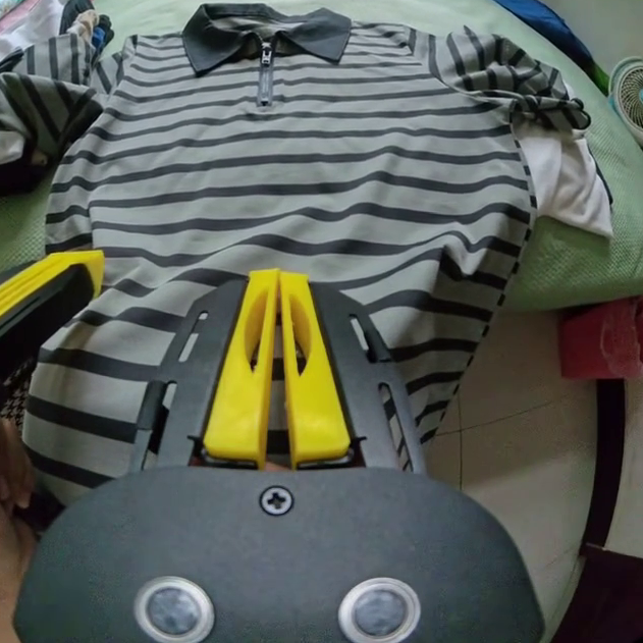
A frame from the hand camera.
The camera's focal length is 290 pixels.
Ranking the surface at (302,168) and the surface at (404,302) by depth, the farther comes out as the surface at (302,168).
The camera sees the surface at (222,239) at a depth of 0.22 m.
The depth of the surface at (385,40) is 0.29 m.
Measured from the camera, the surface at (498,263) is 0.23 m away.
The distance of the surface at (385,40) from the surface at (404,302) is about 0.42 m.
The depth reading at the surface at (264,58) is 0.26 m.
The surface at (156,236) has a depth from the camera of 0.21 m.
